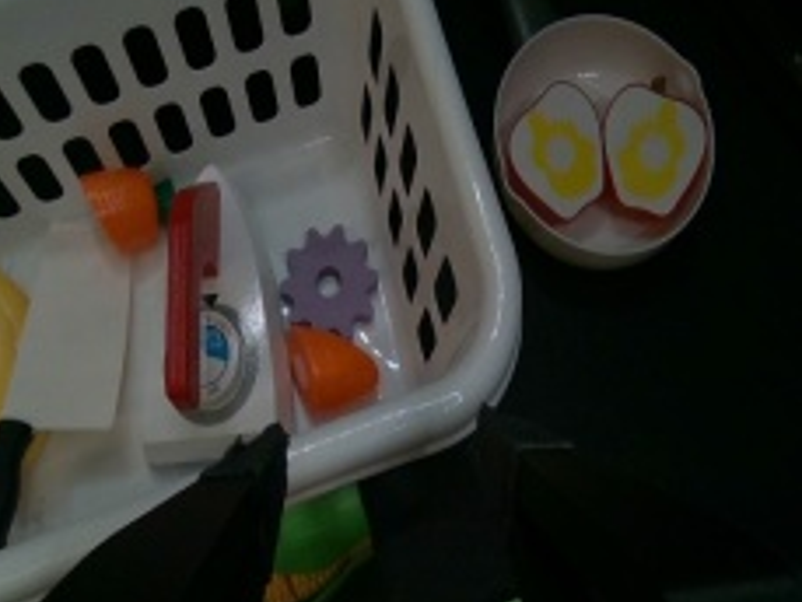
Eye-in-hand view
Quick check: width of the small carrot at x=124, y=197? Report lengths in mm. Around 32 mm
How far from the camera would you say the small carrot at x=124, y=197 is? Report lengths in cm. Around 29.4 cm
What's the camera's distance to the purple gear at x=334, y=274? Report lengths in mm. Around 307 mm
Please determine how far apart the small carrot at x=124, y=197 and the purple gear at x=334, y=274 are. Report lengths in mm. Around 117 mm
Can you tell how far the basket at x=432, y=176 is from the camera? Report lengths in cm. Around 22.3 cm
